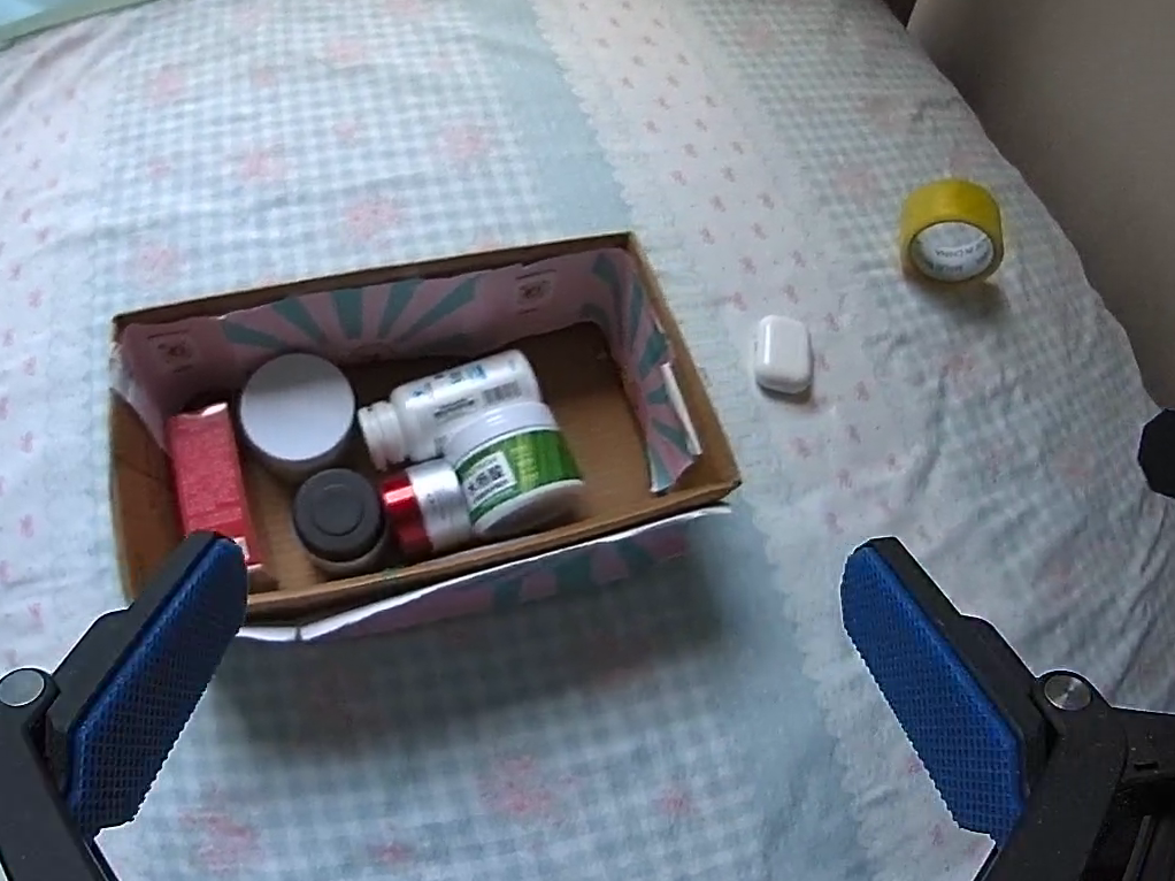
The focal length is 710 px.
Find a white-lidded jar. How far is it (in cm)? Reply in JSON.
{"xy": [519, 477], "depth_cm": 36.4}
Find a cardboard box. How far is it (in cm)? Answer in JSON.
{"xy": [582, 306], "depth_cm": 46.4}
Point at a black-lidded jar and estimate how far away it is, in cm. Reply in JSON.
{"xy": [339, 519], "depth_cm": 35.7}
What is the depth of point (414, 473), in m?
0.380
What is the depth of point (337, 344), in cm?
41.7
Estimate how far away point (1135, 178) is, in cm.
62.7
